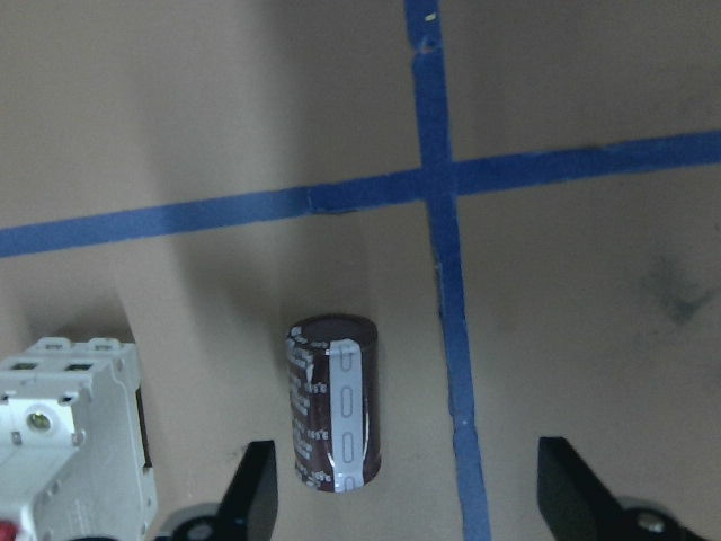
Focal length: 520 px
Prompt: How much jaw opening does the capacitor at column 331, row 348 require? Tell me briefly.
Response: The capacitor at column 331, row 348: about 2.8 cm.

Prompt: For this image, determine the depth of the capacitor at column 331, row 348. Answer in a sentence.
Response: It's 15.8 cm away.

Prompt: longest dimension the capacitor at column 331, row 348
Tell me briefly.
Response: Maybe 5.8 cm.

